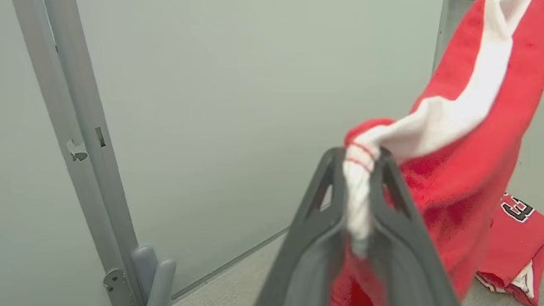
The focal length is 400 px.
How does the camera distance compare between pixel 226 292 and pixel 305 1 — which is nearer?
pixel 226 292

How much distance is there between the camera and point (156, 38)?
67.9 centimetres

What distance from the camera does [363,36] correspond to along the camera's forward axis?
3.196ft

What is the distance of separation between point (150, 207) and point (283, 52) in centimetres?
40.0

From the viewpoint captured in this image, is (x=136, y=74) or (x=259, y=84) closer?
(x=136, y=74)

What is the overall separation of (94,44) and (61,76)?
6.5 centimetres

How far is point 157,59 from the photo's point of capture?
2.280 feet

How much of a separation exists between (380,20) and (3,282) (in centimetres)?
91.8

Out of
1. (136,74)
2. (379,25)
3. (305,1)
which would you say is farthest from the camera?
(379,25)

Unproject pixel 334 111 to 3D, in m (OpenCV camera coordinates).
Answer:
(0.163, -0.105, 1.007)

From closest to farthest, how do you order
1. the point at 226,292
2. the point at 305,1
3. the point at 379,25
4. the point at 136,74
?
1. the point at 226,292
2. the point at 136,74
3. the point at 305,1
4. the point at 379,25

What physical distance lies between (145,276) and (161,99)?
353 millimetres

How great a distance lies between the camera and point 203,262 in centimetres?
93.6

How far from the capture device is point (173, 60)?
0.712 metres

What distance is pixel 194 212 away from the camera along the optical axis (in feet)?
2.834

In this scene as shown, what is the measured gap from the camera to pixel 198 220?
0.879 meters

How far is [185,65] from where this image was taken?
2.385 feet

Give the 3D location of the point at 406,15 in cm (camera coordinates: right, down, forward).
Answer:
(37.1, -38.1, 104.1)

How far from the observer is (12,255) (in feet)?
2.180

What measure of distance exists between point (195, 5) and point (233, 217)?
465 millimetres

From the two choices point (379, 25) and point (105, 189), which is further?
point (379, 25)

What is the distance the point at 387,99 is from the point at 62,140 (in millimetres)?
817

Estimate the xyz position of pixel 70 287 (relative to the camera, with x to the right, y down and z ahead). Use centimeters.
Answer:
(-33.1, 22.5, 74.1)
